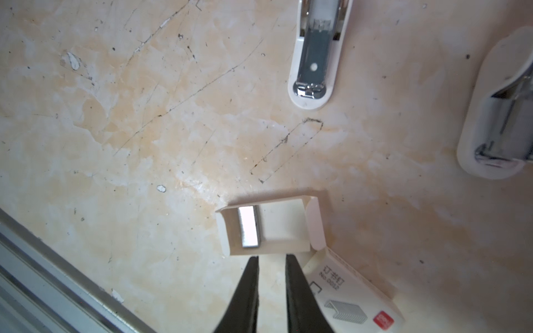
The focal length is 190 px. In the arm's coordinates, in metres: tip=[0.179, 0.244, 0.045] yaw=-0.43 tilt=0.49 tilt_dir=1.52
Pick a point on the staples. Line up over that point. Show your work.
Staples: pixel (249, 227)
Where the gripper would land: (268, 269)
Error right in the image ≈ -0.019 m
Error up in the image ≈ 0.008 m
Image right, in the arm's axes = (cos(yaw), sin(yaw)) = (cos(-0.43), sin(-0.43)) = (0.909, -0.417)
Image up, in the arm's axes = (-sin(yaw), cos(yaw)) = (0.417, 0.909)
Move = error right × image right + error up × image up = -0.019 × (0.909, -0.417) + 0.008 × (0.417, 0.909) = (-0.014, 0.015) m
Goal = tip + move = (0.179, 0.244) + (-0.014, 0.015) = (0.165, 0.259) m
Distance to move = √((-0.014)² + 0.015²) = 0.021 m
Lined up before moving (within 0.02 m)? 0.021 ≥ 0.02, so no
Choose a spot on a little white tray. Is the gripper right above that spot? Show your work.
Little white tray: pixel (291, 247)
Where the gripper would land: (268, 269)
Error right in the image ≈ 0.009 m
Error up in the image ≈ 0.000 m
Image right, in the arm's axes = (cos(yaw), sin(yaw)) = (cos(-0.43), sin(-0.43)) = (0.909, -0.417)
Image up, in the arm's axes = (-sin(yaw), cos(yaw)) = (0.417, 0.909)
Move = error right × image right + error up × image up = 0.009 × (0.909, -0.417) + 0.000 × (0.417, 0.909) = (0.008, -0.004) m
Goal = tip + move = (0.179, 0.244) + (0.008, -0.004) = (0.187, 0.240) m
Distance to move = √(0.008² + (-0.004)²) = 0.009 m
Lined up (within 0.02 m)? 0.009 < 0.02, so yes
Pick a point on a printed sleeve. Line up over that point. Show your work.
Printed sleeve: pixel (354, 302)
Where the gripper would land: (268, 269)
Error right in the image ≈ 0.047 m
Error up in the image ≈ -0.026 m
Image right, in the arm's axes = (cos(yaw), sin(yaw)) = (cos(-0.43), sin(-0.43)) = (0.909, -0.417)
Image up, in the arm's axes = (-sin(yaw), cos(yaw)) = (0.417, 0.909)
Move = error right × image right + error up × image up = 0.047 × (0.909, -0.417) + (-0.026) × (0.417, 0.909) = (0.032, -0.043) m
Goal = tip + move = (0.179, 0.244) + (0.032, -0.043) = (0.211, 0.201) m
Distance to move = √(0.032² + (-0.043)²) = 0.054 m
Lined up before moving (within 0.02 m)? 0.054 ≥ 0.02, so no
